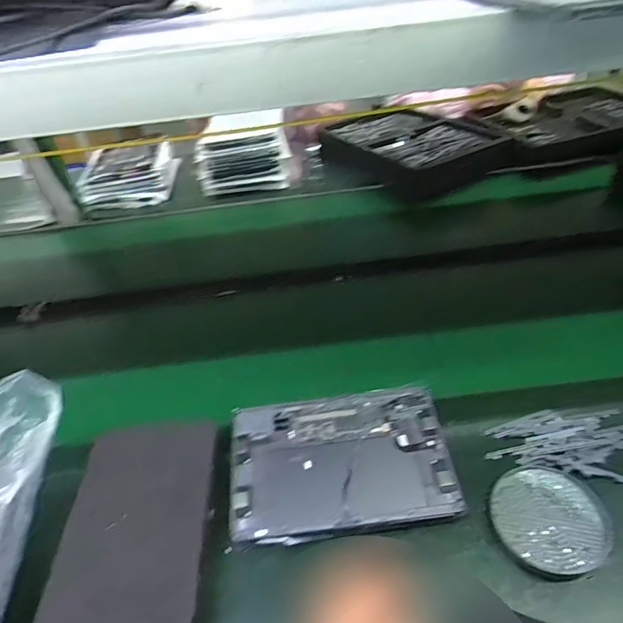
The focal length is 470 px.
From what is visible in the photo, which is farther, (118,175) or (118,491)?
(118,175)

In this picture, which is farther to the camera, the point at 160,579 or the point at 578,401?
the point at 578,401

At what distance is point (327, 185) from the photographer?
131.4 centimetres

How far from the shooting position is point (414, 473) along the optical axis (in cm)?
55.5

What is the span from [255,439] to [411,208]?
2.463ft

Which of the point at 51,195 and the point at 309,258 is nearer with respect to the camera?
the point at 51,195

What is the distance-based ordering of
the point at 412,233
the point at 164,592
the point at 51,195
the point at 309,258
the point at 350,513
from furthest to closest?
the point at 309,258 → the point at 412,233 → the point at 51,195 → the point at 350,513 → the point at 164,592

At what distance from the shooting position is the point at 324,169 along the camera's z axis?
1.271 metres

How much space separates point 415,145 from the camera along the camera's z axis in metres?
1.086

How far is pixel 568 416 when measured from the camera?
2.091 ft

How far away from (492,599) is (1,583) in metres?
0.482

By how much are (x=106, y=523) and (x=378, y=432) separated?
326 millimetres

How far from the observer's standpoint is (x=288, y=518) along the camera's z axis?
52.9cm

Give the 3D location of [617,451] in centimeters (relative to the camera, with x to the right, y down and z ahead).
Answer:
(37.6, 17.2, 58.3)

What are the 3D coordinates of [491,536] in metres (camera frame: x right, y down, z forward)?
(0.192, 0.241, 0.506)

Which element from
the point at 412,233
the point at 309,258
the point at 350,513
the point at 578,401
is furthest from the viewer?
the point at 309,258

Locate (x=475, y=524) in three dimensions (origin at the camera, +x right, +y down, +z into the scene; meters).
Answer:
(0.178, 0.231, 0.513)

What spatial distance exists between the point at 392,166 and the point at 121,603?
95.2 centimetres

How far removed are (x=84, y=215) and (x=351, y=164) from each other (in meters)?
0.655

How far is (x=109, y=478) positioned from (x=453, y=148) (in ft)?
2.991

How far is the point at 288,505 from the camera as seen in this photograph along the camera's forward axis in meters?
0.540

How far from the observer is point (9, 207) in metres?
2.249

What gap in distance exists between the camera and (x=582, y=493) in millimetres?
535
